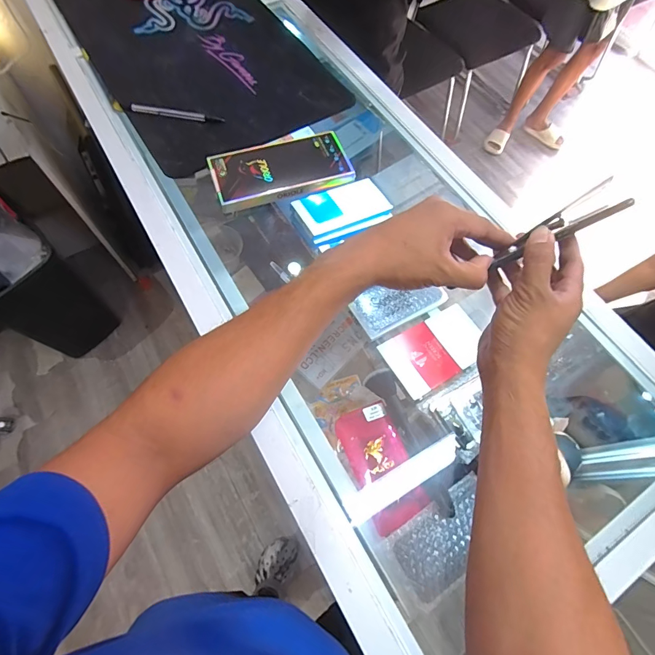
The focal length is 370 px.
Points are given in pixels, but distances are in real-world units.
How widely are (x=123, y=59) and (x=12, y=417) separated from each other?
143.8 cm

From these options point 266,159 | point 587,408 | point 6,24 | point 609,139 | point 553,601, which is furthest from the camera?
point 609,139

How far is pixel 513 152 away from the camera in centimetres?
211.7

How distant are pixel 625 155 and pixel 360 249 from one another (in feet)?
8.050

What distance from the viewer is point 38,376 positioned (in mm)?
1463

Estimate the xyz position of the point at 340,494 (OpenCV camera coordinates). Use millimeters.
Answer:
(18, 229, 510)

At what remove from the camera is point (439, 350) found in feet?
1.963

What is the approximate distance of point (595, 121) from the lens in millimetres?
1986

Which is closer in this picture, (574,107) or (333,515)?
(333,515)

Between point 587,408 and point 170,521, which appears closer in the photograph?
point 587,408

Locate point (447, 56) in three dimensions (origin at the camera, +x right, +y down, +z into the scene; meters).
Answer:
(0.534, -1.204, 1.654)

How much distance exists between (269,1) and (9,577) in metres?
0.831

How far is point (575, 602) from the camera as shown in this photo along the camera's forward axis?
0.241m

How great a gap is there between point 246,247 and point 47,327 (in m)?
1.210

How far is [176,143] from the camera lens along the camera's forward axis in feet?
1.597

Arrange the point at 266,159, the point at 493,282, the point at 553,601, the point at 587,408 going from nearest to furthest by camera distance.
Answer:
the point at 553,601 → the point at 493,282 → the point at 266,159 → the point at 587,408

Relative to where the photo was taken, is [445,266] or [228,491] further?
[228,491]

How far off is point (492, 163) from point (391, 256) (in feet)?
7.012

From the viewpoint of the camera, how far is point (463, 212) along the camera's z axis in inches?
12.96

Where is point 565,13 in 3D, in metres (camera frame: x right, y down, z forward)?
(1.002, -1.323, 1.565)

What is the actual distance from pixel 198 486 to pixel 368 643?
1150mm

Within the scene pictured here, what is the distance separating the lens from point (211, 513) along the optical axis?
1.265 m

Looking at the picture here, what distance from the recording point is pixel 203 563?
3.994 feet
